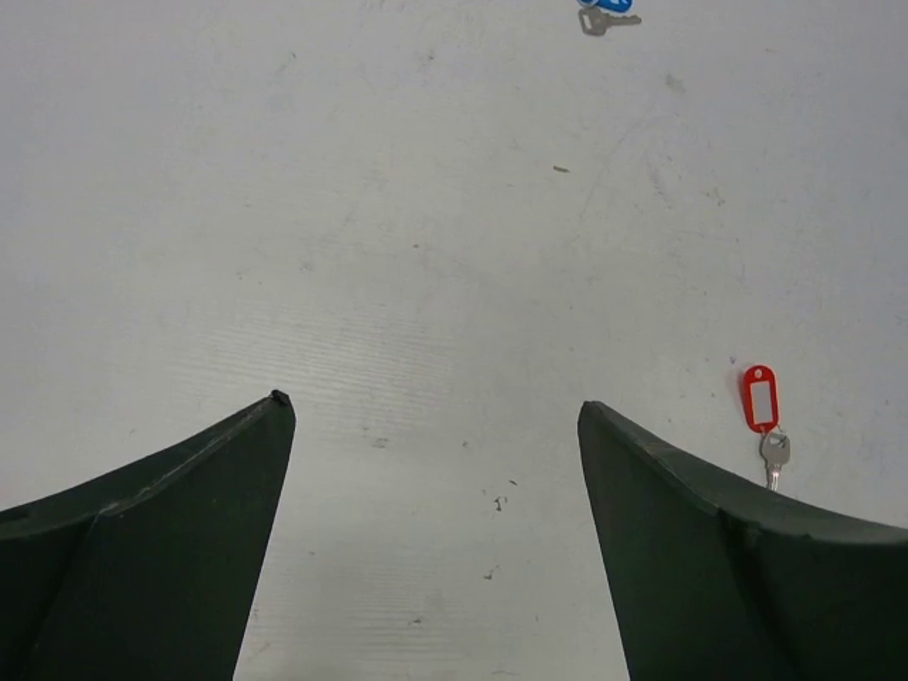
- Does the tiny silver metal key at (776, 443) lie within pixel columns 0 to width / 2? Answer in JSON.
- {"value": "no"}
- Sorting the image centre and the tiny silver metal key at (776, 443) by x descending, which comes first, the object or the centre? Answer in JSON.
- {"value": "the object"}
